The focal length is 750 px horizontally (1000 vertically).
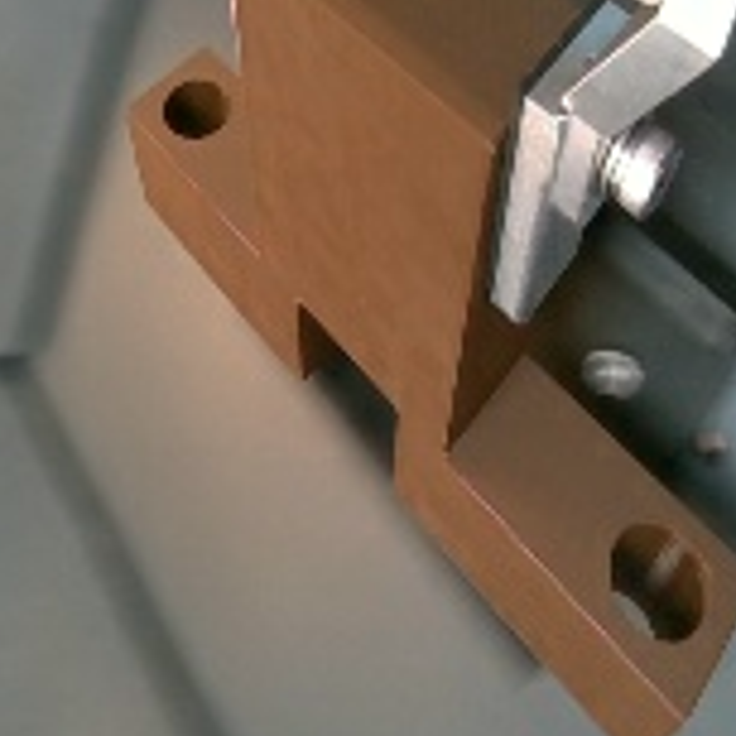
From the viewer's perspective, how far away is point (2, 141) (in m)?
0.343

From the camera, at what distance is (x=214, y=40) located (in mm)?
300

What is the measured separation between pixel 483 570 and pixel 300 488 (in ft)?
0.406

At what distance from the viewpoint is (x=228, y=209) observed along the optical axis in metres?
0.194

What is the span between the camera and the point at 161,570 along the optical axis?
33.6 centimetres

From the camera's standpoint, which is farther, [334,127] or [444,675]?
[444,675]

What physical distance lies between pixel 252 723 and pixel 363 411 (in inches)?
5.36

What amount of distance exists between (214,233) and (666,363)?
12.3 centimetres

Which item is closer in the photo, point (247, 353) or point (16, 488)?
point (247, 353)

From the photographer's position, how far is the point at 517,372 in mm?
174

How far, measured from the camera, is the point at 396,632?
0.262m

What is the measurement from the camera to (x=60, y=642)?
0.337m

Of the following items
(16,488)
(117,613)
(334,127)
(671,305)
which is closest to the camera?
(334,127)

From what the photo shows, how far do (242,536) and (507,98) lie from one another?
223 millimetres

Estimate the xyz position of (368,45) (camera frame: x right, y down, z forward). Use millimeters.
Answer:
(0, -38, 114)

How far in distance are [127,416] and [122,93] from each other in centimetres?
11.1

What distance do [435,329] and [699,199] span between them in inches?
3.80

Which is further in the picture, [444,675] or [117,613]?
[117,613]

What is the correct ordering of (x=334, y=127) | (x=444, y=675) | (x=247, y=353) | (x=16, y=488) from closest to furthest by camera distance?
1. (x=334, y=127)
2. (x=444, y=675)
3. (x=247, y=353)
4. (x=16, y=488)

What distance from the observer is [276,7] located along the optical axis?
5.04 inches

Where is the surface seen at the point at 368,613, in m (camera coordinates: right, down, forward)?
(0.000, 0.064, 0.269)

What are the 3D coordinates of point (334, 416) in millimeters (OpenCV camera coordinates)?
(-10, 10, 226)

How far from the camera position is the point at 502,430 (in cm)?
16.8
